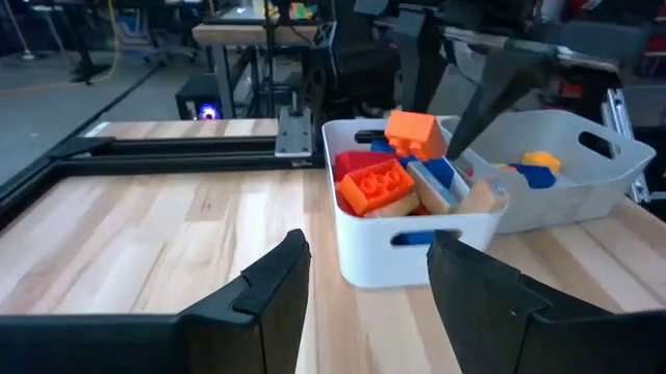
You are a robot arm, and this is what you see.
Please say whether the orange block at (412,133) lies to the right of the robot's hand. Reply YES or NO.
YES.
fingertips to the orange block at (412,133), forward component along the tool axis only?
~0.136 m.
